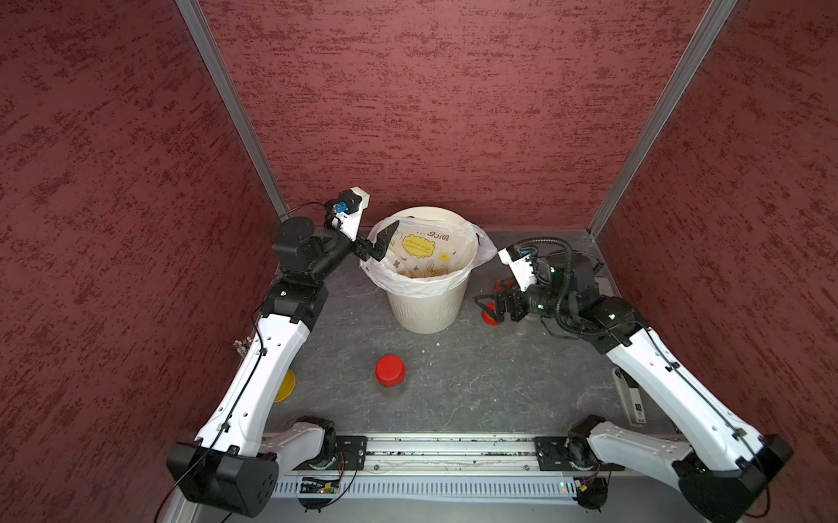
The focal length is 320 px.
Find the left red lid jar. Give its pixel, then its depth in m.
(391, 370), 0.758 m
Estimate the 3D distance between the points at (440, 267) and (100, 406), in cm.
77.4
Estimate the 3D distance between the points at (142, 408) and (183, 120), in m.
0.615
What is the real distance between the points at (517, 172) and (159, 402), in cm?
112.2
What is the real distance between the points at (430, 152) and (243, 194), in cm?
58.3
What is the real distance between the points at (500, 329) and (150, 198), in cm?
91.7
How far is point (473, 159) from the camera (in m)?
1.019
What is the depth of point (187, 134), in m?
0.735
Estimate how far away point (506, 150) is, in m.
0.997
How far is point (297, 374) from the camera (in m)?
0.876
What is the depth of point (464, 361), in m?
0.907
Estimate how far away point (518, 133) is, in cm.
95.2
